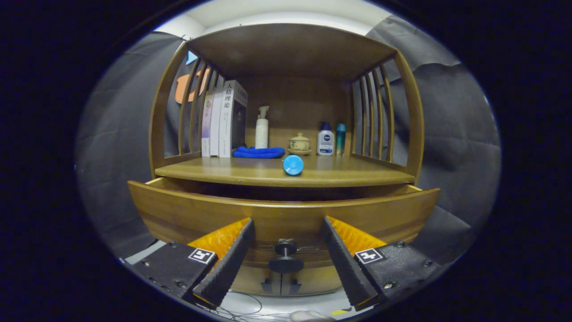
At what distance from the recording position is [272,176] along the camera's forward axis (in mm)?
209

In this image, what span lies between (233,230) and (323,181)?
139 mm

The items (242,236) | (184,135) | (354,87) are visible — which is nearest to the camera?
(242,236)

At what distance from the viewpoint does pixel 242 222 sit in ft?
0.410

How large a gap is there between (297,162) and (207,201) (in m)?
0.143

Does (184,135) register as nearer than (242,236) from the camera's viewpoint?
No

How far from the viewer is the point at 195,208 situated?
0.130 m

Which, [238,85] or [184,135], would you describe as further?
[238,85]

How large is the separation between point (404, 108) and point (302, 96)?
2.098 ft

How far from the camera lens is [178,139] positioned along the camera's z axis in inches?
11.03

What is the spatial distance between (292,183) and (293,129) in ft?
1.234

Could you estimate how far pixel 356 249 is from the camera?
7.6cm

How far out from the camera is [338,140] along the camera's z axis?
1.717 ft

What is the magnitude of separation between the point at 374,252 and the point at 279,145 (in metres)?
0.509

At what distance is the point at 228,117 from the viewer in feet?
1.190

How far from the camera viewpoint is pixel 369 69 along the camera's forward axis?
12.35 inches

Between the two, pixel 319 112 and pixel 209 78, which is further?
pixel 319 112

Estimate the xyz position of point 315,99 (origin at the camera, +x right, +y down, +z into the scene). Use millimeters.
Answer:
(97, -280, 502)

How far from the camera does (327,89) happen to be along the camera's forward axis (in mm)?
491

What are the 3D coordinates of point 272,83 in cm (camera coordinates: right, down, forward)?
(-7.0, -35.8, 48.2)

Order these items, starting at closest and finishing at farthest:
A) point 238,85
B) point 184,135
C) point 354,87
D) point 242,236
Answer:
1. point 242,236
2. point 184,135
3. point 238,85
4. point 354,87

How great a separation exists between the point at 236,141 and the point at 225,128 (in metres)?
0.077

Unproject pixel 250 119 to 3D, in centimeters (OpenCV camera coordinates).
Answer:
(-15.3, -19.1, 51.4)
